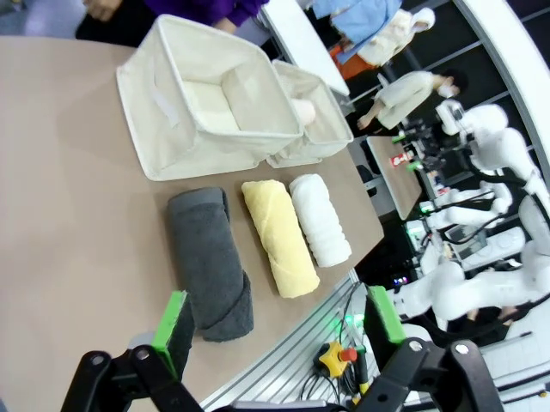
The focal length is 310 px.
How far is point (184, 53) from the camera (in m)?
0.48
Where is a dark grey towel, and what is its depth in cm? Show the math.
Location: (215, 278)
Endpoints: (190, 191), (230, 339)
Span in pixels = √((230 − 190)² + (339 − 191)²) = 153 px
Actual span ≈ 19.9 cm
Distance from the camera = focal length × actual span / span in pixels = 310 × 19.9 / 153 = 40.3 cm
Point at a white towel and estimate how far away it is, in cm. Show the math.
Location: (315, 212)
Endpoints: (301, 176), (336, 263)
Span in pixels = √((336 − 301)² + (263 − 176)²) = 94 px
Actual span ≈ 20.4 cm
Distance from the camera = focal length × actual span / span in pixels = 310 × 20.4 / 94 = 67.3 cm
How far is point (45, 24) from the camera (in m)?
1.09
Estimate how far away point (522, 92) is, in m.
2.91
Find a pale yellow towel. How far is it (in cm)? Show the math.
Location: (268, 201)
Endpoints: (261, 181), (303, 293)
Span in pixels = √((303 − 261)² + (293 − 181)²) = 120 px
Actual span ≈ 21.2 cm
Distance from the camera = focal length × actual span / span in pixels = 310 × 21.2 / 120 = 54.8 cm
